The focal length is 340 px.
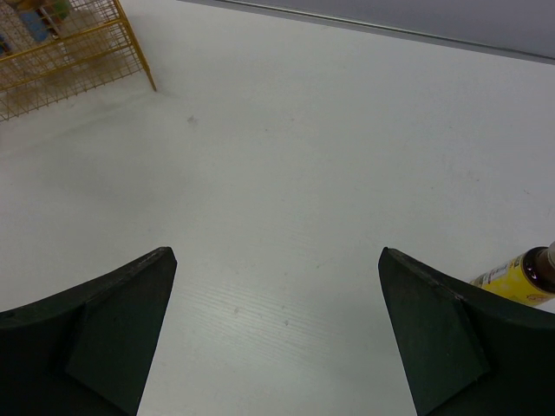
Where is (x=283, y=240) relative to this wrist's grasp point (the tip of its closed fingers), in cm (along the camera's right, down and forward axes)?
(1.0, 1.7, 23.5)

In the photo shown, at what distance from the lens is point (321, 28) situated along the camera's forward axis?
0.561m

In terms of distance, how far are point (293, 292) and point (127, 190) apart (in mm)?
244

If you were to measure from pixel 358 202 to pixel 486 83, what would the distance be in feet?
0.908

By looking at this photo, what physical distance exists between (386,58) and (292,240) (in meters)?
0.332

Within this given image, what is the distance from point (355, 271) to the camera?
363mm

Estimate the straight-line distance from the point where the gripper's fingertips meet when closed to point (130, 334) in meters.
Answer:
0.065

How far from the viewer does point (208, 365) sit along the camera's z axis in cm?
32.7

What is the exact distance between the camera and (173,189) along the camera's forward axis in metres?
0.426

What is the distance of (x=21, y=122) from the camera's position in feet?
1.634

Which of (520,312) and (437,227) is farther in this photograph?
(437,227)

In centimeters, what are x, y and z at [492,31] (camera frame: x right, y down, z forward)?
(34.1, -27.4, 52.7)

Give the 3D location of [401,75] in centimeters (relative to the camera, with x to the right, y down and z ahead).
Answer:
(18.6, -19.2, 49.9)

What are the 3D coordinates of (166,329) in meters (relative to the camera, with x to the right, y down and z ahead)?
(-0.110, 0.125, 0.345)

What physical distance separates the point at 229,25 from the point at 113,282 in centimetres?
58.4

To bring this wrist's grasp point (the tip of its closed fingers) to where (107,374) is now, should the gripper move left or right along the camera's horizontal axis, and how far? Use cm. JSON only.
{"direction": "left", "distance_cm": 4.6}

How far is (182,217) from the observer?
405 mm

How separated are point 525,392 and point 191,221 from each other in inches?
14.58

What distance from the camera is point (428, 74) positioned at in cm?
49.6

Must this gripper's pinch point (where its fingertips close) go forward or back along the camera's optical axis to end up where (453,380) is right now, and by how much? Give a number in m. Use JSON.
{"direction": "back", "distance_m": 0.064}

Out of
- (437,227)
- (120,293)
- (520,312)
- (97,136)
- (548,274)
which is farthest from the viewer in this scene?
(97,136)

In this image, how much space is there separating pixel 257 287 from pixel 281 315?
38 millimetres

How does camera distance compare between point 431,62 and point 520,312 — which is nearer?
point 520,312

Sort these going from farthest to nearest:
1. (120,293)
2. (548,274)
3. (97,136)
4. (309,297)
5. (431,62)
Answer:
(431,62), (97,136), (309,297), (548,274), (120,293)

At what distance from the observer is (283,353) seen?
328 millimetres

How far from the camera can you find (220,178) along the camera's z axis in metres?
0.429

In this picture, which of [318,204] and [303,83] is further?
[303,83]
